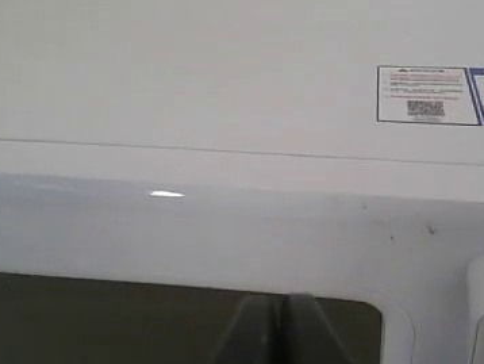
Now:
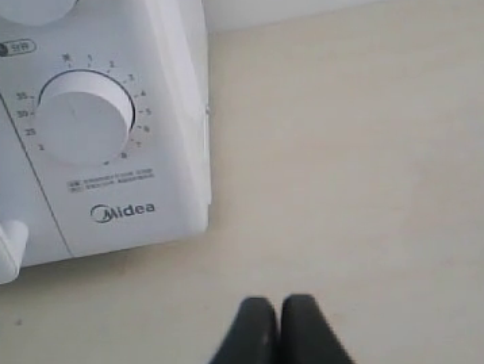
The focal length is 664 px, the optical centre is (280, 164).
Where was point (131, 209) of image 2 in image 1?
out of view
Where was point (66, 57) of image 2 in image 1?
out of view
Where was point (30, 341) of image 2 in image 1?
out of view
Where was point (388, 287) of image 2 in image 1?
out of view
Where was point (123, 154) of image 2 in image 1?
out of view
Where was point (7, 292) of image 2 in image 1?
out of view
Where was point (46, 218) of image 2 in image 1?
out of view
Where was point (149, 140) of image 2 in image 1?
out of view
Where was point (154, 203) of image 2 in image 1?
out of view
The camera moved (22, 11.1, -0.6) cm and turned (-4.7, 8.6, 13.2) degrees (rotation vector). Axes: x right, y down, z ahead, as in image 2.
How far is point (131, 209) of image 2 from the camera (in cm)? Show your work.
In image 1: out of view, so can't triangulate
Depth ~ 37.1 cm
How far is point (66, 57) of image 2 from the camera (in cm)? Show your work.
In image 1: out of view, so can't triangulate
Depth ~ 31.5 cm
